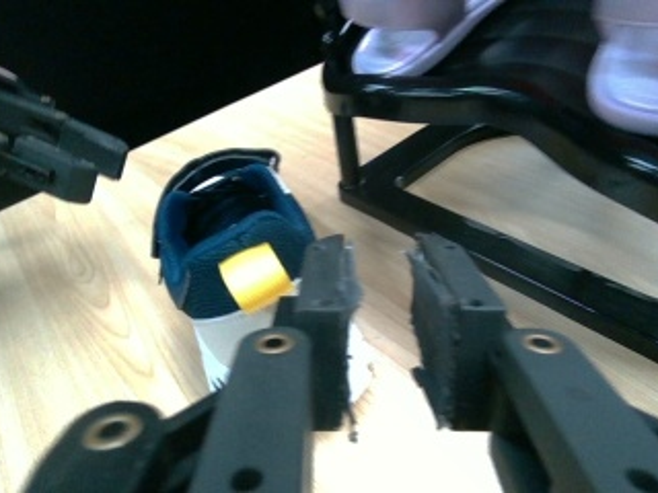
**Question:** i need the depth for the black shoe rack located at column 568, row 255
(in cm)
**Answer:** 27.4

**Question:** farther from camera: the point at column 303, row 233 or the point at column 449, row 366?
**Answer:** point at column 303, row 233

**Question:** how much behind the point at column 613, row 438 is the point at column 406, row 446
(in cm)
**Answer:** 15.4

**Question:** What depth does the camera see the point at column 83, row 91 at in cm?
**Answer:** 84.8

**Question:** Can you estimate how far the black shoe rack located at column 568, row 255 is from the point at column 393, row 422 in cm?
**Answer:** 15.4

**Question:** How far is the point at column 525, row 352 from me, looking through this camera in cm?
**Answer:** 6.7

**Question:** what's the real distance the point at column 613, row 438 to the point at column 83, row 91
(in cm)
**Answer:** 99.0

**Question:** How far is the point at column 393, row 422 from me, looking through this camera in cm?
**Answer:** 21.4

